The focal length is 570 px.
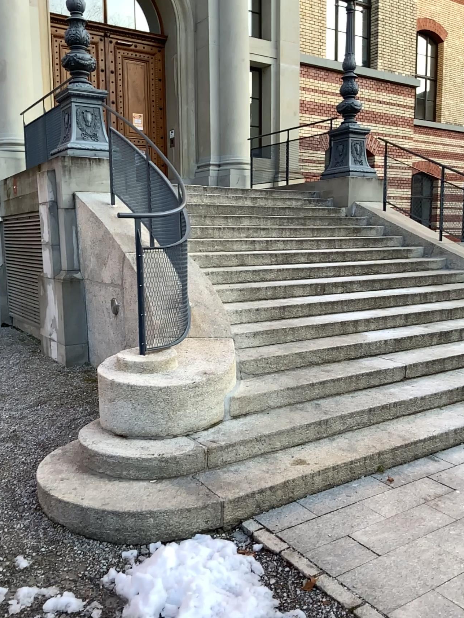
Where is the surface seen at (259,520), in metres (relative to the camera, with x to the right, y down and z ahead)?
(0.14, 1.13, 3.06)

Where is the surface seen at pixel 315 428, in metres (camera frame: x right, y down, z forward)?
(0.55, 0.79, 3.78)

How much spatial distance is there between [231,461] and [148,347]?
1012 millimetres

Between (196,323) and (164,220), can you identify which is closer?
(164,220)

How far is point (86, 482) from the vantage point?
3.13 metres

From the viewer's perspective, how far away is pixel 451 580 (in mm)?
2532

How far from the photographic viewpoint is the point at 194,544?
9.01 feet

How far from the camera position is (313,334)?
16.0ft

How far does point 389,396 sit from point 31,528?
8.56ft

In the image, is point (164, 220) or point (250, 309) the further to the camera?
point (250, 309)

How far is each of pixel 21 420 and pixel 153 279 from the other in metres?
1.70

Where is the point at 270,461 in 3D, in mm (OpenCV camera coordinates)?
(225, 904, 3397)

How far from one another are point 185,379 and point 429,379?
7.11 ft

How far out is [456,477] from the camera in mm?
3506

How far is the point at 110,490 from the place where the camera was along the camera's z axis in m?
3.03

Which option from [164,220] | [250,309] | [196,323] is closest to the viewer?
[164,220]

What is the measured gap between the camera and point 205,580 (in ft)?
8.04

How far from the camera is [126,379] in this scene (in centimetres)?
339

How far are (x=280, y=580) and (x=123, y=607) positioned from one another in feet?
2.27

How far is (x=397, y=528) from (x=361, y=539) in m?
0.22

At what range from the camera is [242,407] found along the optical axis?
382 cm

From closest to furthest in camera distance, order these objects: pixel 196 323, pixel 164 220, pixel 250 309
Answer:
pixel 164 220 → pixel 196 323 → pixel 250 309
